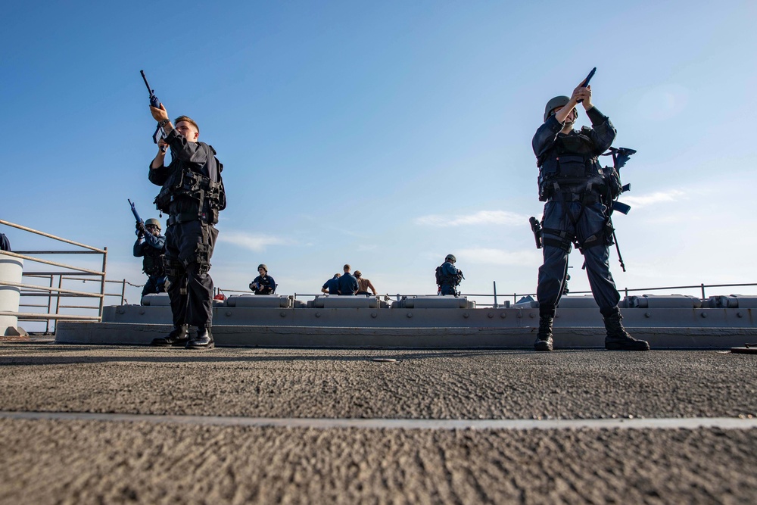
Operator: who is bigger, the black boot @ [621, 336] or the rifle @ [615, 204]?
Robot: the rifle
Operator: From this vantage point, how far off is the black boot @ [621, 336]?
Robot: 3.58 m
Operator: Before the grasp: does the uniform trouser @ [590, 257] fit within a 0.2 m grip aperture?
Robot: no
